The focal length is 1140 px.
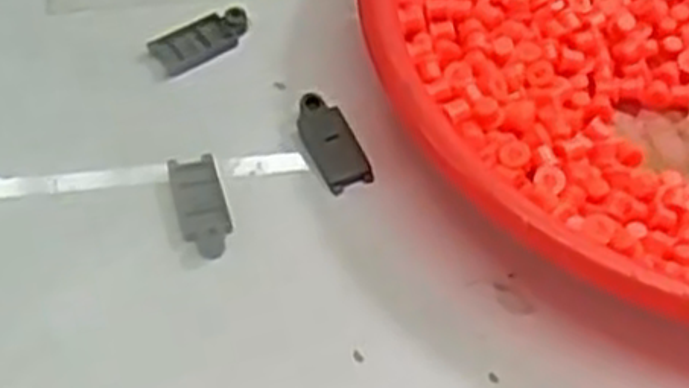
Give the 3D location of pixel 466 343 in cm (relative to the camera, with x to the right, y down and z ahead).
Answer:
(3.5, 4.3, 33.0)

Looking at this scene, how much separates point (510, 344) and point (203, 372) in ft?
0.293

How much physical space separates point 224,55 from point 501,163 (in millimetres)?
109

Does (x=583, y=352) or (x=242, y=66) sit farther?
(x=242, y=66)

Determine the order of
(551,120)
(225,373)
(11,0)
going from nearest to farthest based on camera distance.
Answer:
1. (225,373)
2. (551,120)
3. (11,0)

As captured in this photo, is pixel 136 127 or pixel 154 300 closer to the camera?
pixel 154 300

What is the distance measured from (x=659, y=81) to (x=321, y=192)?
0.394ft

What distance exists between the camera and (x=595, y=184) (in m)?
0.344

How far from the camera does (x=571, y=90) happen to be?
37.4 cm

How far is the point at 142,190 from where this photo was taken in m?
0.354

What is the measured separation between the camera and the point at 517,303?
341 mm

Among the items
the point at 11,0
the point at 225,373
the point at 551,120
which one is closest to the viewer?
the point at 225,373

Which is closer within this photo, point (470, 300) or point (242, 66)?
point (470, 300)

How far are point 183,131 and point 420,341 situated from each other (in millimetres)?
105

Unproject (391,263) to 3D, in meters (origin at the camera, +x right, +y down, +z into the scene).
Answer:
(0.014, 0.021, 0.345)

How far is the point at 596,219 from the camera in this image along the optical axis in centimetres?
32.9

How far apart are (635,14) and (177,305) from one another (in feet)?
0.619

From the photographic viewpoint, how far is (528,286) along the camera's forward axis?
1.128 feet

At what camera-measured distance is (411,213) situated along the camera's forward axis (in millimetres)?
358

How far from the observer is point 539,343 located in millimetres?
333

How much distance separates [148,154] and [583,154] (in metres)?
0.137

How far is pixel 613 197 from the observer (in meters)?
0.342

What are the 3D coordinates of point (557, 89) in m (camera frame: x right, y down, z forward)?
(0.069, -0.034, 0.372)
